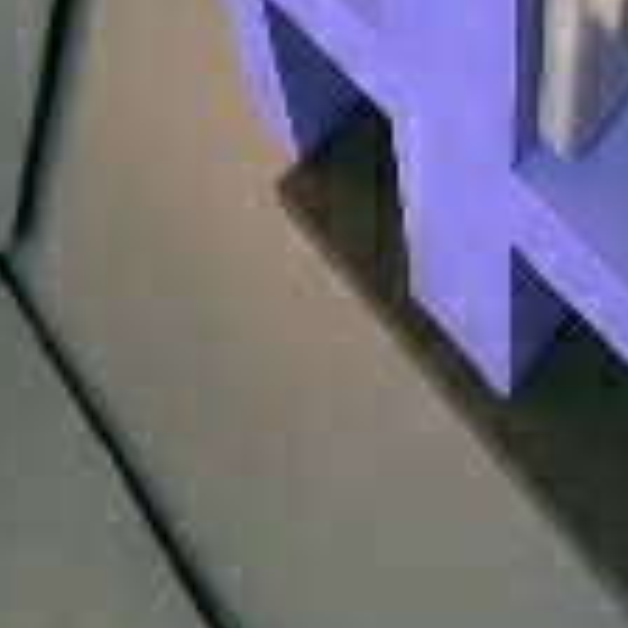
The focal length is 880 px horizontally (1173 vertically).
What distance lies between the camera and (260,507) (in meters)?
0.32

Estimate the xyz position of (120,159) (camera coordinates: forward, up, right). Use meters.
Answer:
(0.347, 0.045, -0.073)

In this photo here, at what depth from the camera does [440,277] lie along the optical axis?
0.19m

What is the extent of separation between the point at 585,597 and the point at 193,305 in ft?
0.53

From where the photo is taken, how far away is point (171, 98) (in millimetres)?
319

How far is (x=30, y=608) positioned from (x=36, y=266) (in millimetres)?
109

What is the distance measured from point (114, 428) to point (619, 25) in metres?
0.30

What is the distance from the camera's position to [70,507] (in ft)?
1.20

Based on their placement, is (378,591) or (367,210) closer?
(367,210)

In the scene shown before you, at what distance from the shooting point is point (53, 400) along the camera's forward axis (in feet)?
1.26

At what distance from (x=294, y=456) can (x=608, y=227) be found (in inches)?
7.21

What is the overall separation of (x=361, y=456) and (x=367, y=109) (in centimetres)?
8.7

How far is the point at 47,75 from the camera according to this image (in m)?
0.38

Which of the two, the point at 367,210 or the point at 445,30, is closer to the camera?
the point at 445,30

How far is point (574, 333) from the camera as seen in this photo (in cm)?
20.2

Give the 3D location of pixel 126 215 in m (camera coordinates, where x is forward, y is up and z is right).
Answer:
(0.349, 0.029, -0.071)

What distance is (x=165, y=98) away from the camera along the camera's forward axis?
0.32m

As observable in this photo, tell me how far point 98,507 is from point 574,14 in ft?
0.95

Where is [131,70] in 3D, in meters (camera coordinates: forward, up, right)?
(0.333, 0.068, -0.067)

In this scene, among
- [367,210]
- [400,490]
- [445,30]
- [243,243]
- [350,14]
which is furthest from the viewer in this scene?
[243,243]

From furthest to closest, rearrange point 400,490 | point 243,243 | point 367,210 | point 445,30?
1. point 243,243
2. point 400,490
3. point 367,210
4. point 445,30

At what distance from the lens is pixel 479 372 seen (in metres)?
0.20
